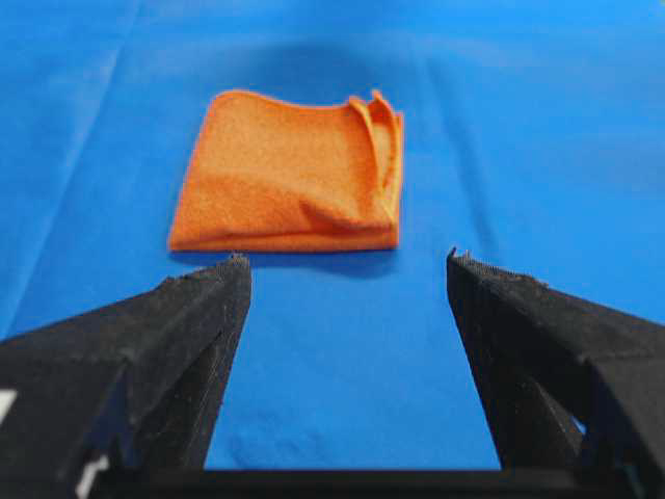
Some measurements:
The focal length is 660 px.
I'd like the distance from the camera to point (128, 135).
Approximately 50.2 cm.
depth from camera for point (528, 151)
Approximately 47.7 cm.
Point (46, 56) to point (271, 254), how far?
Approximately 33.1 cm.
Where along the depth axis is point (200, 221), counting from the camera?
Approximately 40.9 cm.
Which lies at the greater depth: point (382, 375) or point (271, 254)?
Point (271, 254).
